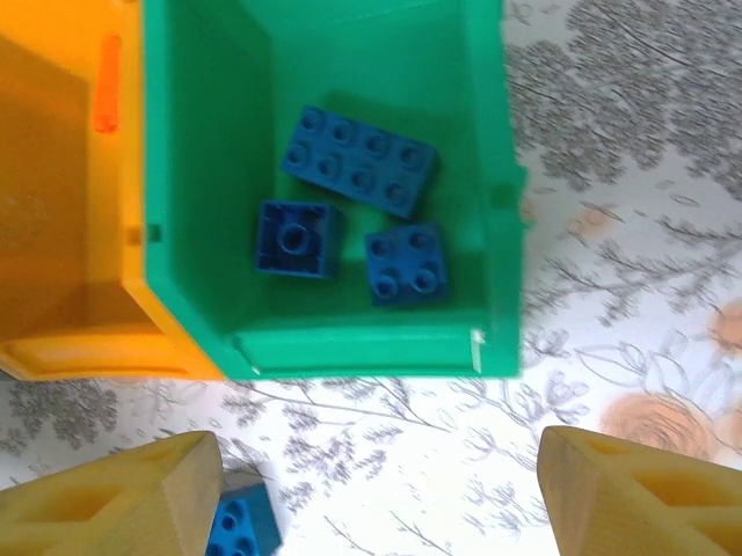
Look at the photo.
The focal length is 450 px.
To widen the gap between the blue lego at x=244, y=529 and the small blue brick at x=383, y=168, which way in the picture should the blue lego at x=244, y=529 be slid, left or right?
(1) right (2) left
(2)
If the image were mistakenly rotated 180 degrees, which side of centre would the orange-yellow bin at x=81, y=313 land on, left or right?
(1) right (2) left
(1)
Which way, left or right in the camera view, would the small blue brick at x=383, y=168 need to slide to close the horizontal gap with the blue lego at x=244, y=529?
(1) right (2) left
(2)
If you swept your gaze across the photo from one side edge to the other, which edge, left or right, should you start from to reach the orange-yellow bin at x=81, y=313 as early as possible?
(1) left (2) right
(1)
